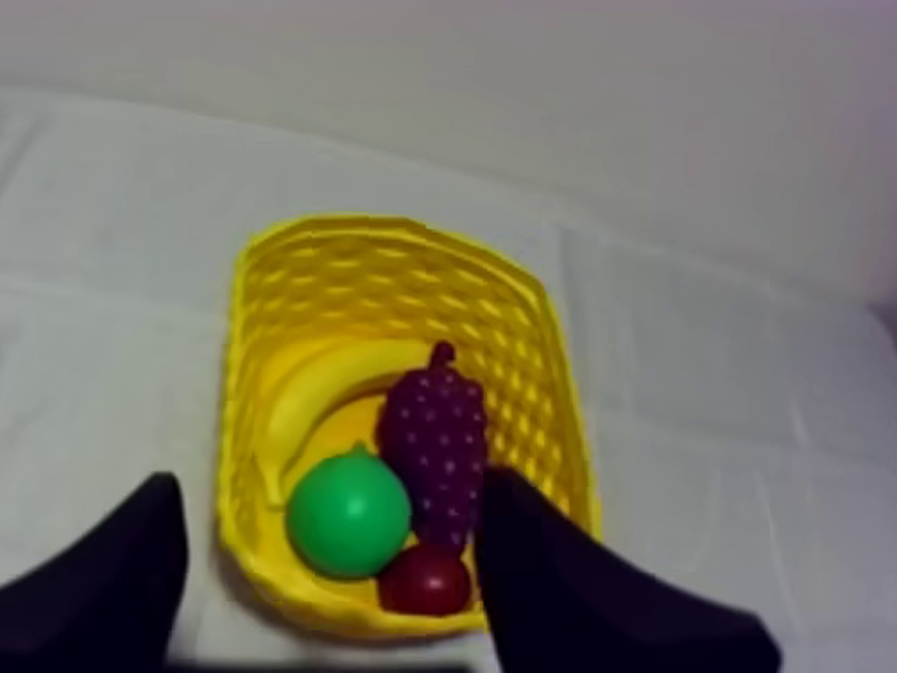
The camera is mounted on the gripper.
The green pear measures 6.2 centimetres across.
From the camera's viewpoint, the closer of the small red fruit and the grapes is the small red fruit.
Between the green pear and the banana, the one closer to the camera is the green pear.
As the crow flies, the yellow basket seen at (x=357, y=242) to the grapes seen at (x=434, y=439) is 11.5 centimetres.
